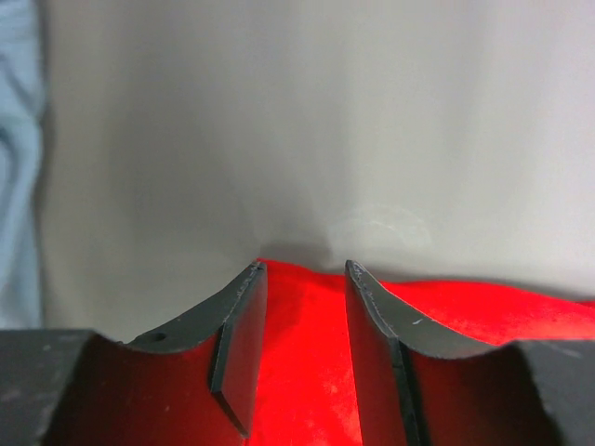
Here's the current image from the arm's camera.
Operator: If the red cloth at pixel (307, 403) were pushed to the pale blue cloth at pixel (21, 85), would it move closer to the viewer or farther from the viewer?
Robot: Closer.
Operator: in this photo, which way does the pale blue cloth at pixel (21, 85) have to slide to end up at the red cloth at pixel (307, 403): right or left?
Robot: Right.
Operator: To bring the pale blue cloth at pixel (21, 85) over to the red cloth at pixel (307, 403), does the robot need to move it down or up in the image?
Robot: Down.
